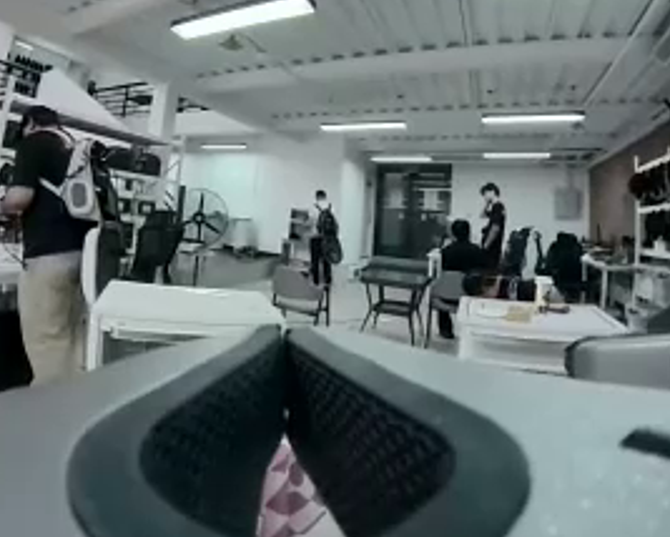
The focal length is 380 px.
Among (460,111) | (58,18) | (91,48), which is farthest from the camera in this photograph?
(460,111)

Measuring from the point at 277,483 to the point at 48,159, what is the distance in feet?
4.74

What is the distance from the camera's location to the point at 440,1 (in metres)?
2.37

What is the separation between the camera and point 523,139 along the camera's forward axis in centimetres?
490.8

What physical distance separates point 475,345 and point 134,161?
326.8cm

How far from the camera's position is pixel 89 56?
279.7cm

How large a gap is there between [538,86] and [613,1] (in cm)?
180.9

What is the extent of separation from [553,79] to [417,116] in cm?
177.2

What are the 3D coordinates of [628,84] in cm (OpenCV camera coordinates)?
(340.7, -179.2, 342.9)

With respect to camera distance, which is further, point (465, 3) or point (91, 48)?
point (91, 48)

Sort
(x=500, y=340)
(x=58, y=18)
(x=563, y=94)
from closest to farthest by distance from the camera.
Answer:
(x=500, y=340)
(x=58, y=18)
(x=563, y=94)

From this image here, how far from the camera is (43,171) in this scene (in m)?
1.26

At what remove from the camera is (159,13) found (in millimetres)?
2525

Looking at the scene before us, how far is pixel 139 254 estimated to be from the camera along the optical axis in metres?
2.90

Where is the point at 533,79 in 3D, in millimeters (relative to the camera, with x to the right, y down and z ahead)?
(2318, -1975, 3697)

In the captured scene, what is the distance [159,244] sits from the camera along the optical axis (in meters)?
3.02

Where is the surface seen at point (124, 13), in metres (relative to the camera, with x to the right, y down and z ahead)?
(-1.689, -1.955, 2.232)

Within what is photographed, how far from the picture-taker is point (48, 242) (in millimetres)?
1326

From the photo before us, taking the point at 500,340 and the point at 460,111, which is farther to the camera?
the point at 460,111

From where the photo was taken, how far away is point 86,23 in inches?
92.52

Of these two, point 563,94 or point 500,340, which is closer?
point 500,340

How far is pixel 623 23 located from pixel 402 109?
2867 millimetres

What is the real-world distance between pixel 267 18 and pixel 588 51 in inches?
114.55
